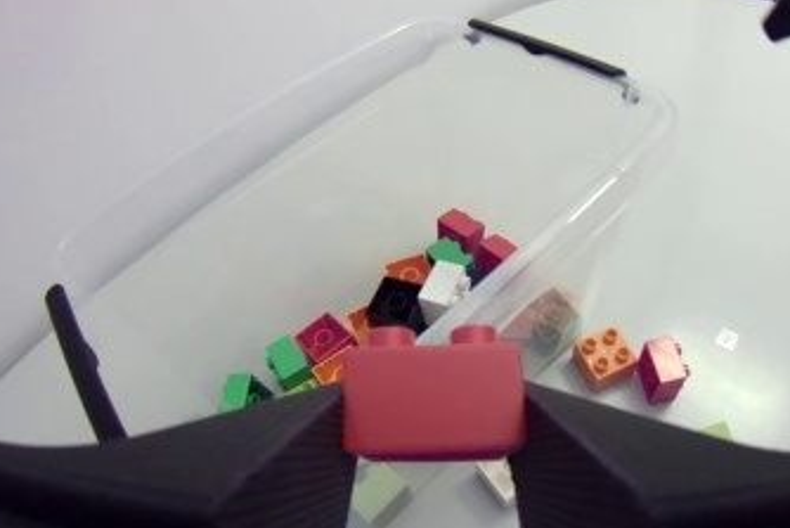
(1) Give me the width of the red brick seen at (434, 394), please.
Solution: 0.8 inches.
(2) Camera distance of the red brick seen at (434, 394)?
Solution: 3.5 inches.
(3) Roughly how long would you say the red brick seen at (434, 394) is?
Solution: 1.2 inches.
